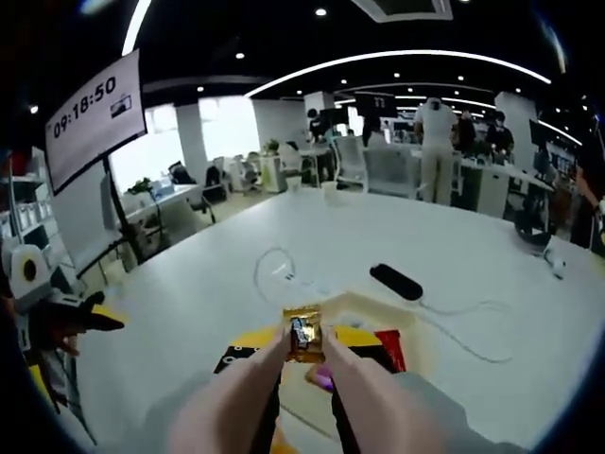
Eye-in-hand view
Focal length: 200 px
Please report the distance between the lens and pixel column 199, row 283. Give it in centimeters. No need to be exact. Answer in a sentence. Pixel column 199, row 283 sits 42 centimeters from the camera.
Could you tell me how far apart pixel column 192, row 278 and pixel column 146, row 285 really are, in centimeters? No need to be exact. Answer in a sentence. The real-world distance between pixel column 192, row 278 and pixel column 146, row 285 is approximately 17 centimeters.
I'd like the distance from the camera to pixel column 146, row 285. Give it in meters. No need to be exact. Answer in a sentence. The camera sees pixel column 146, row 285 at a depth of 0.42 meters.
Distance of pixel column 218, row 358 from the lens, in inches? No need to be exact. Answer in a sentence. Measured from the camera, pixel column 218, row 358 is 9 inches away.
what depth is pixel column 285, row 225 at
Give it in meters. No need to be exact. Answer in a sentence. The camera sees pixel column 285, row 225 at a depth of 0.65 meters.
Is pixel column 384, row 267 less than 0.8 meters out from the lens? Yes.
